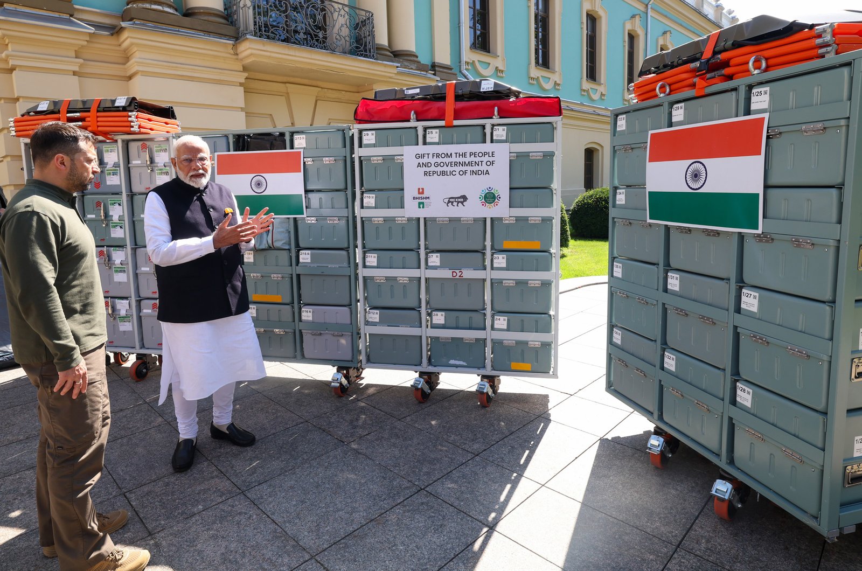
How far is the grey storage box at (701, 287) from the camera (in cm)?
338.1
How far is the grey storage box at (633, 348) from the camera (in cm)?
409.0
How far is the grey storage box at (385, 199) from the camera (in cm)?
498.8
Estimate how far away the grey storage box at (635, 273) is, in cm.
396.7
